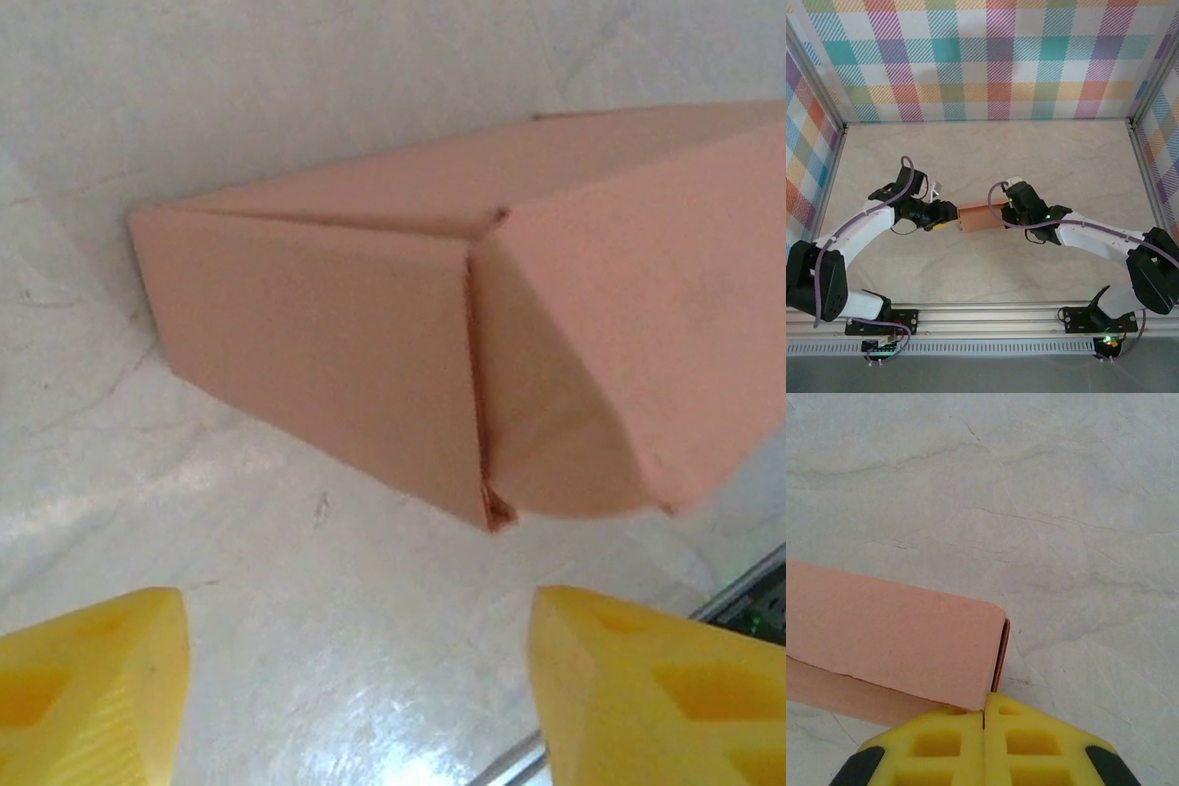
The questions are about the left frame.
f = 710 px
In the gripper's frame of reference, is the box seen at (562,318) up or down from the jaws' axis, and how much? A rough figure will do. Write numbers in words. Answer: up: four centimetres
Left or right: which way must the jaws travel to line up with the box seen at (562,318)? Answer: right
